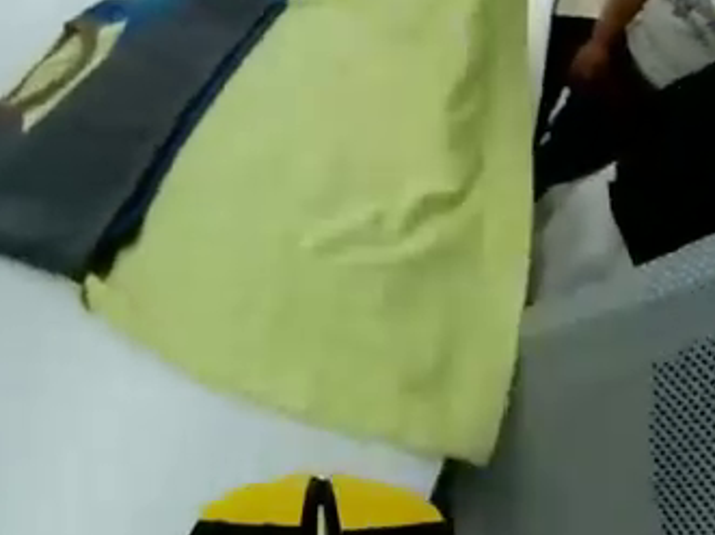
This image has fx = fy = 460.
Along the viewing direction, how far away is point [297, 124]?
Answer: 30.3 cm
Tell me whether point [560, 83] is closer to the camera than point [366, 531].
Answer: No
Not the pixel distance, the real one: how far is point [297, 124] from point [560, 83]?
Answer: 97.2 cm
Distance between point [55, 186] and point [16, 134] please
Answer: 8.0 cm
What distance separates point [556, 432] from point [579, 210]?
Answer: 20.2 cm
